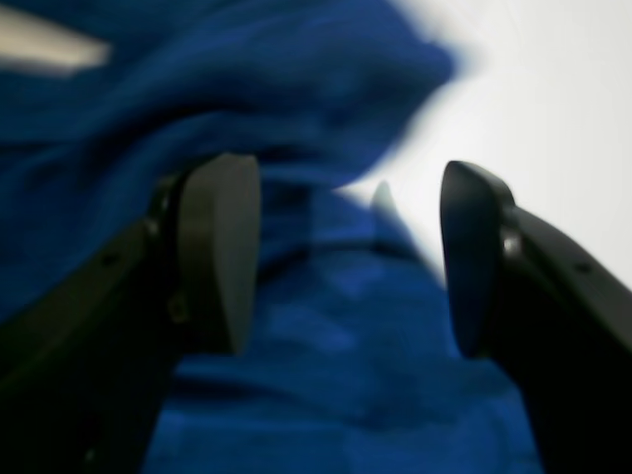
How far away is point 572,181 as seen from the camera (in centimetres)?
17.6

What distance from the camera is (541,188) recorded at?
0.577 ft

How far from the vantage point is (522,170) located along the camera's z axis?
6.86 inches

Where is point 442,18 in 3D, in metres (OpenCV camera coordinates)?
(0.047, -0.081, 0.164)

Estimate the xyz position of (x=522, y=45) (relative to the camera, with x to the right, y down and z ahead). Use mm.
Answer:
(79, -73, 167)

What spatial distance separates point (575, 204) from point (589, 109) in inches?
1.49

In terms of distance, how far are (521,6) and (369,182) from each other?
87 mm

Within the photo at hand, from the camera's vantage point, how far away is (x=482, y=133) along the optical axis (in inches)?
6.74

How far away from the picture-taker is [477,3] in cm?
16.4

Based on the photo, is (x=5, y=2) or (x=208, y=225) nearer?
(x=208, y=225)

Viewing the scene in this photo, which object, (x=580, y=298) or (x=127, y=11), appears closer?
(x=580, y=298)

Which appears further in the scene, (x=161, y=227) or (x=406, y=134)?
(x=406, y=134)

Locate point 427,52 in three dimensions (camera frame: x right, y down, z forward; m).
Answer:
(0.041, -0.068, 0.165)

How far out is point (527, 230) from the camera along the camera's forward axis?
8.3 cm

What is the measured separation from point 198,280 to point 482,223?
0.186 ft

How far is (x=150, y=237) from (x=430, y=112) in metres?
0.121

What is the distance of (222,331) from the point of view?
3.68 inches

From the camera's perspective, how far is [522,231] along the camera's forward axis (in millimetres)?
83

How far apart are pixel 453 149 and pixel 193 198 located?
0.384 feet

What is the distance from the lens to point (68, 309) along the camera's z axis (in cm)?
7.0

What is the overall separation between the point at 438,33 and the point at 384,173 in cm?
5.5
